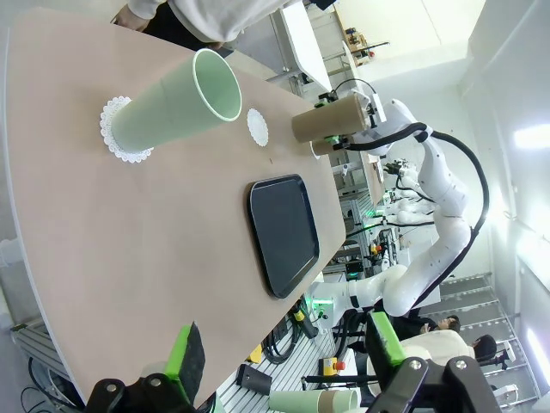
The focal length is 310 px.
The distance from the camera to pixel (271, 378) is 80.9 centimetres.
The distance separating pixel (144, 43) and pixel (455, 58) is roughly 430.9 centimetres.
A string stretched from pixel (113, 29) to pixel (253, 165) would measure 41.1 centimetres.
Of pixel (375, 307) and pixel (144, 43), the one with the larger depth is pixel (375, 307).
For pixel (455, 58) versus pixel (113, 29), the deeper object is pixel (455, 58).
